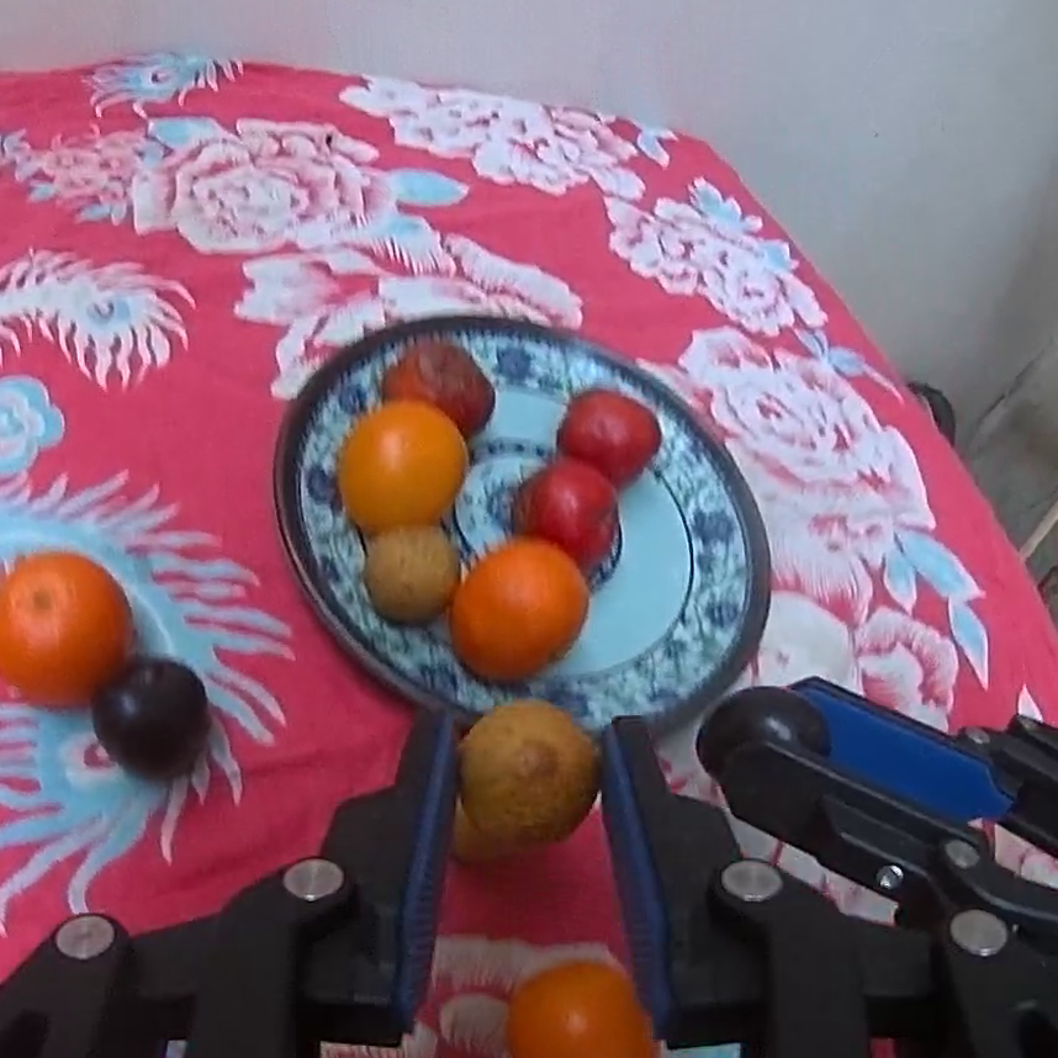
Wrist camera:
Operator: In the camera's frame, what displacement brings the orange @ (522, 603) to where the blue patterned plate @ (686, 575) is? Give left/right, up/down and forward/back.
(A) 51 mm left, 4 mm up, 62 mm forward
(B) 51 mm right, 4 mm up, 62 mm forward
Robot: (B) 51 mm right, 4 mm up, 62 mm forward
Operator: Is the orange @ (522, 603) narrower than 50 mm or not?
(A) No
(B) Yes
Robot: (B) Yes
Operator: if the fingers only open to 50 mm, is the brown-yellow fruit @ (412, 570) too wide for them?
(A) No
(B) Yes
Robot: (A) No
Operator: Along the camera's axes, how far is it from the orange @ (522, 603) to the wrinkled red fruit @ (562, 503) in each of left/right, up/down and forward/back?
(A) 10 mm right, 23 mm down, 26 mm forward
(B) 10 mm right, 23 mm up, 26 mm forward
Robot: (B) 10 mm right, 23 mm up, 26 mm forward
